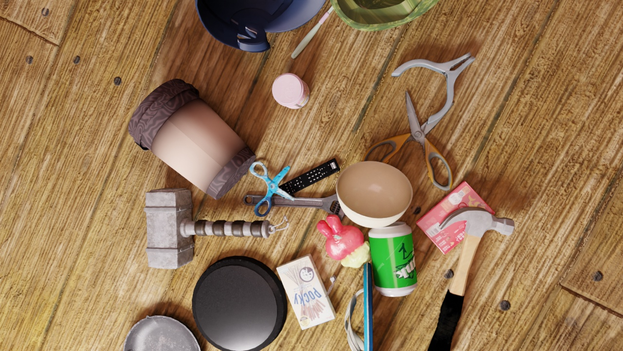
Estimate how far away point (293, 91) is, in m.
0.913
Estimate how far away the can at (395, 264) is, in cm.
91.7
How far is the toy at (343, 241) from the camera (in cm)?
95.5
